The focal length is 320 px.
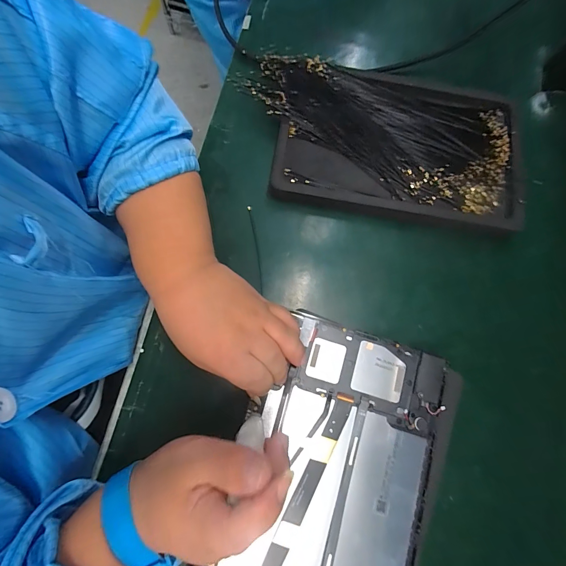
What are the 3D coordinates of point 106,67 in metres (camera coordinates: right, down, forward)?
(-0.106, -0.129, 0.191)

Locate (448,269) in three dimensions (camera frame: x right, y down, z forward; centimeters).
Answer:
(16.0, -1.3, 31.0)

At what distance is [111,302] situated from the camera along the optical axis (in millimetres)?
269

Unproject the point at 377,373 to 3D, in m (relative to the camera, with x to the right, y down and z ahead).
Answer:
(0.079, 0.076, 0.267)

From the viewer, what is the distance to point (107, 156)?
21.8 centimetres

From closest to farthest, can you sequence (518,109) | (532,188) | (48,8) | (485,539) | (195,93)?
(48,8) < (485,539) < (532,188) < (518,109) < (195,93)

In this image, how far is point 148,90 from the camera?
22.0cm

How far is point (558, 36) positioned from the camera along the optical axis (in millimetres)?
388

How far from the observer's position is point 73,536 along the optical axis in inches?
7.46

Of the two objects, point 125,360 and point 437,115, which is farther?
point 437,115

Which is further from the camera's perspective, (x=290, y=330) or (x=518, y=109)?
(x=518, y=109)

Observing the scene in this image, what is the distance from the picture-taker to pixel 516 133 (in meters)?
0.334

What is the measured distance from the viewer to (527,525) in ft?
0.882

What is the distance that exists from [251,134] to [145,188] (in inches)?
5.97

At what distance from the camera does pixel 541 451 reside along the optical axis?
0.945ft

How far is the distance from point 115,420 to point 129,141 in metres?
0.225

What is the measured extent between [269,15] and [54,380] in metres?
0.444

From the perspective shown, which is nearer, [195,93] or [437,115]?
[437,115]

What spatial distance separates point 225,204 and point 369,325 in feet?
0.607

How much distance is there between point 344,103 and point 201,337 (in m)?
0.274

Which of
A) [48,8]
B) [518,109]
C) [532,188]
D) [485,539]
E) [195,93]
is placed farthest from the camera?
[195,93]

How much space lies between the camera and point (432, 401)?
261mm

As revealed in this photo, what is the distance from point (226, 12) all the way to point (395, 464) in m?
0.798
